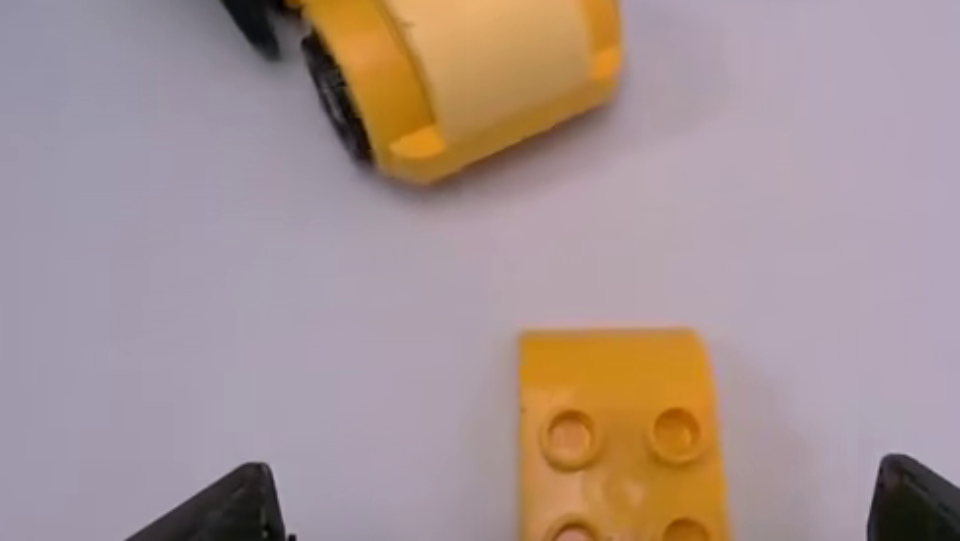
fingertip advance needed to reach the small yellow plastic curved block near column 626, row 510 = 11 mm
